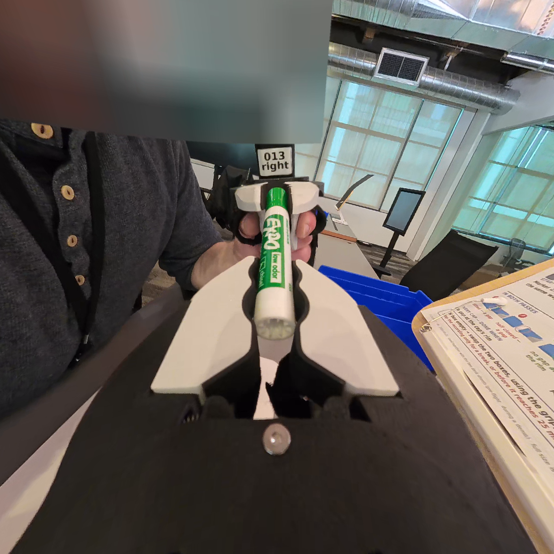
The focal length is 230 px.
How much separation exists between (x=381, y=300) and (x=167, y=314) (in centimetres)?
54.7

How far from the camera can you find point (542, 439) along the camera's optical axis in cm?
15.6

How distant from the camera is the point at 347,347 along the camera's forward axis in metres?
0.08

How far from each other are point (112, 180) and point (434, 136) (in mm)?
5708

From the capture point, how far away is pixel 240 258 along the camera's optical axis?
0.30m

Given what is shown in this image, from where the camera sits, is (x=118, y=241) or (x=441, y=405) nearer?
(x=441, y=405)

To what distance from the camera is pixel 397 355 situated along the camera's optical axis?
73 mm

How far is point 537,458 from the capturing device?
0.15 m

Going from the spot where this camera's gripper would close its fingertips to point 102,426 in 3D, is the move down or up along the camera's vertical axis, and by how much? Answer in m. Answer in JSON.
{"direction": "down", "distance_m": 0.043}

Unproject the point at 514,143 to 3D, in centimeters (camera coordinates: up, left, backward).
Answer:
(230.2, -407.9, -400.0)

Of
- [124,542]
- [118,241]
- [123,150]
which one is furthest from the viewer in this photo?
[118,241]

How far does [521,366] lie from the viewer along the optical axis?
0.20m

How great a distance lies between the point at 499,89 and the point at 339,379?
17.547 ft

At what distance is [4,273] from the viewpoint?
189 mm

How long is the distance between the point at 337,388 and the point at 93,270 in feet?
1.02

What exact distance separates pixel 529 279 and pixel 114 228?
1.641ft

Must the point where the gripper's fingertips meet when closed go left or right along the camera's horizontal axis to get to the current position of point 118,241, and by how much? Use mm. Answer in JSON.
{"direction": "left", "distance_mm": 197}

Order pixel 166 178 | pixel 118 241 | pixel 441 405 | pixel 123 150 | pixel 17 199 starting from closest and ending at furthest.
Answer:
pixel 441 405
pixel 17 199
pixel 123 150
pixel 118 241
pixel 166 178

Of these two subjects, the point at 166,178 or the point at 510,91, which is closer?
the point at 166,178

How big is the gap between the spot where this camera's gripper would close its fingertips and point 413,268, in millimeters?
1597

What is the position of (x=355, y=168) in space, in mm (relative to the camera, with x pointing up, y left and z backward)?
(2222, -1596, -4754)

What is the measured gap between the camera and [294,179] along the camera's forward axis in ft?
0.79

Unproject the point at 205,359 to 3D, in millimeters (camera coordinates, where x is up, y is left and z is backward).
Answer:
(-25, 22, -71)

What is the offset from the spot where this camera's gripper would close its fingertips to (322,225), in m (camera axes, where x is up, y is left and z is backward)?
(0.040, -0.043, -0.074)

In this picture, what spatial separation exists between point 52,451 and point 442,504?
0.35 m

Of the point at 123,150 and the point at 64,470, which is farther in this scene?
the point at 123,150

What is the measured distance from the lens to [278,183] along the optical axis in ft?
0.78
